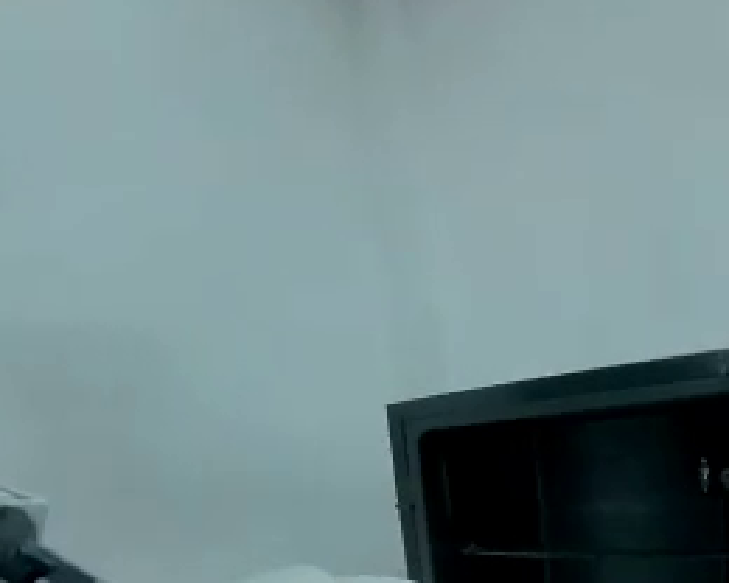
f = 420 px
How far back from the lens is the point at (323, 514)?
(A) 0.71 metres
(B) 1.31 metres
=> (A) 0.71 metres
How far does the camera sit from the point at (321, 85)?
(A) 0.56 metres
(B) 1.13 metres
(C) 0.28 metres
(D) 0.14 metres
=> (B) 1.13 metres
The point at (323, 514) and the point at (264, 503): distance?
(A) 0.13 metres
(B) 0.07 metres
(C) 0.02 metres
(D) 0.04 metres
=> (A) 0.13 metres
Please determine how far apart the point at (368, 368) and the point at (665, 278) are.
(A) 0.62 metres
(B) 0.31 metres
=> (A) 0.62 metres
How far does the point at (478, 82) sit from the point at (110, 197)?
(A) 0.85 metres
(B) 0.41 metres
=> (A) 0.85 metres
